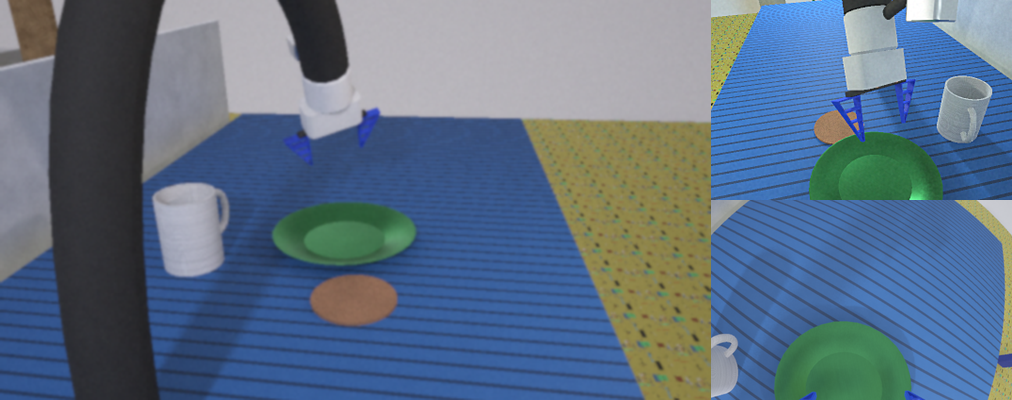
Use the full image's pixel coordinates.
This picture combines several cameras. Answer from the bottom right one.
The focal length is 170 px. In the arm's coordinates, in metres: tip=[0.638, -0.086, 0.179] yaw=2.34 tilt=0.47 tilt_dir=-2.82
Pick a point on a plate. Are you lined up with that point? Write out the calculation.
Plate: at (845, 379)
Where the gripper would land: (842, 380)
Offset right in the image ≈ 0.004 m
Offset up in the image ≈ 0.001 m
Image right, in the arm's axes = (cos(yaw), sin(yaw)) = (cos(2.34), sin(2.34)) = (-0.696, 0.718)
Image up, in the arm's axes = (-sin(yaw), cos(yaw)) = (-0.718, -0.696)
Move = offset right · image right + offset up · image up = 0.004 · (-0.696, 0.718) + 0.001 · (-0.718, -0.696) = (-0.004, 0.002) m
New position = tip + move = (0.638, -0.086) + (-0.004, 0.002) = (0.634, -0.084) m
Distance to move = √((-0.004)² + 0.002²) = 0.004 m
Lined up (within 0.02 m)? 0.004 < 0.02, so yes
